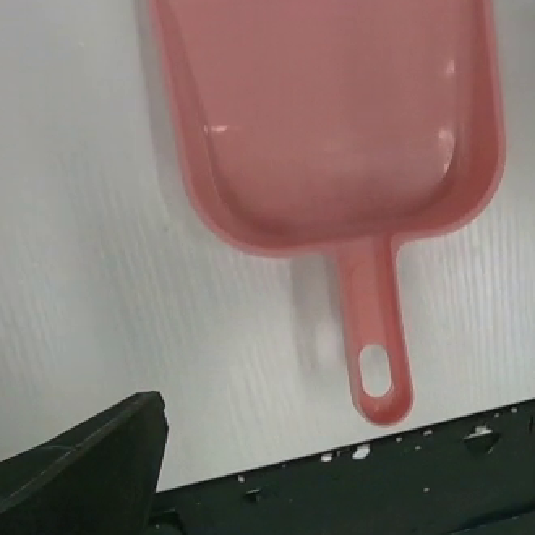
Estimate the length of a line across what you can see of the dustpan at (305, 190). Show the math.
Physical span ≈ 13.5 cm
Endpoints: (191, 201), (501, 173)
Span in the image = √((501 - 191)² + (201 - 173)²) = 311 px
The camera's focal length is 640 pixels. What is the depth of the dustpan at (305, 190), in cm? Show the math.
Distance = focal length · physical span / span in the image = 640 · 13.5 / 311 = 27.8 cm
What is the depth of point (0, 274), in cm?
28.0
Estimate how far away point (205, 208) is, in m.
0.271
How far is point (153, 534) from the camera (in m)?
0.318
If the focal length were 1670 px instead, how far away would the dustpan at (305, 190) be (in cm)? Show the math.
Distance = focal length · physical span / span in the image = 1670 · 13.5 / 311 = 72.5 cm
